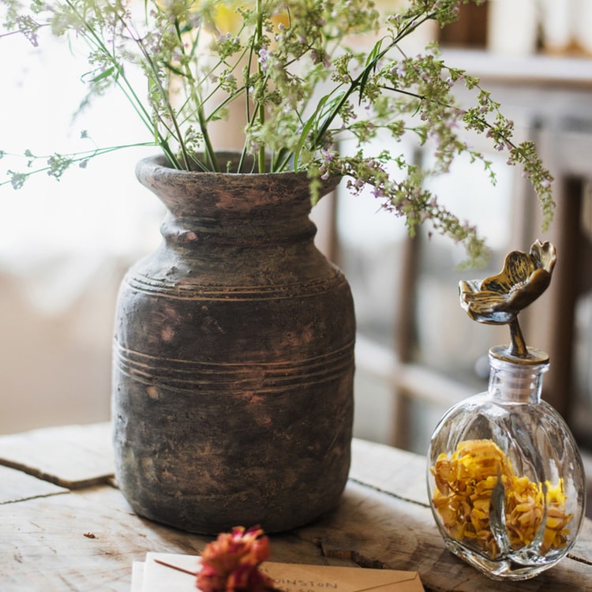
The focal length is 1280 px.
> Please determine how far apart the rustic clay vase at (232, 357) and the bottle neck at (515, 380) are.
18.3 cm.
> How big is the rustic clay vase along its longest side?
24.6 cm.
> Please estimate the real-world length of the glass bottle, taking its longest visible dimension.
14.9 cm.
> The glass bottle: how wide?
10.0 cm.
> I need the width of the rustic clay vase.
15.7 cm.
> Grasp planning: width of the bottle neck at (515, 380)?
3.4 cm.
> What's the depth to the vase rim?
93.9 cm.
